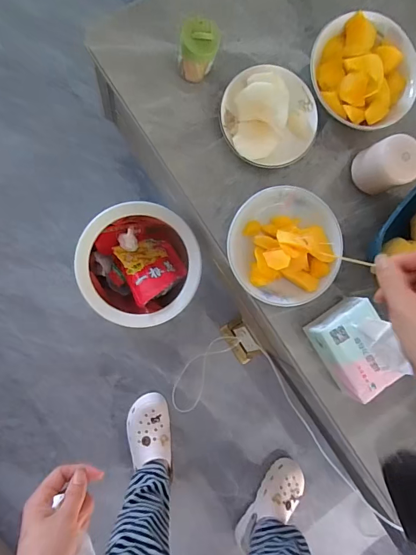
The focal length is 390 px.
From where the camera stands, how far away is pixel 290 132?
590 mm

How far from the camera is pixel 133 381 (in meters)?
1.02

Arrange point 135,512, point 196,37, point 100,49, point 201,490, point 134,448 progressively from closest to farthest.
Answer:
point 196,37
point 100,49
point 135,512
point 134,448
point 201,490

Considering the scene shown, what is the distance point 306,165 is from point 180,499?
94.4cm

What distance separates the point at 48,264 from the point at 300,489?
0.89m

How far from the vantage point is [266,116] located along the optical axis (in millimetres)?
577

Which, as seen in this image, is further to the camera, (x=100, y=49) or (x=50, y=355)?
(x=50, y=355)

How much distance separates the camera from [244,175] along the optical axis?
0.61 metres

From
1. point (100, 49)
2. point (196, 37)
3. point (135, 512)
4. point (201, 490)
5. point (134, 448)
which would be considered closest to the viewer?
point (196, 37)

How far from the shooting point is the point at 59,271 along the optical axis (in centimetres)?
101.2

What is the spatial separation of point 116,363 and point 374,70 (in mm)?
844

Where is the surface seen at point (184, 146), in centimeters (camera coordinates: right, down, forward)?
(-3.7, -20.1, 59.8)

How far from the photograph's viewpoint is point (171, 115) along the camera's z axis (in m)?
0.59

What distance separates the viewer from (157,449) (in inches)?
37.45

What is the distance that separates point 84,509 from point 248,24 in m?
0.69

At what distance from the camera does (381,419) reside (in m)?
0.72

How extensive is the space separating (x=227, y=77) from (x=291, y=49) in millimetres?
113

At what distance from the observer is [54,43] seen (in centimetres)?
95.7

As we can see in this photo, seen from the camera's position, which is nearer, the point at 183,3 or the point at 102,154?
the point at 183,3

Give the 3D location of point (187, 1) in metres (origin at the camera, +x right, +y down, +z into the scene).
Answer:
(-0.030, -0.413, 0.584)

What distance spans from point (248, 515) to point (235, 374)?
0.36 metres

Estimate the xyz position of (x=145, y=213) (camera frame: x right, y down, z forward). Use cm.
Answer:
(-11.5, -11.7, 71.5)

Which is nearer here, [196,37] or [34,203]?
[196,37]
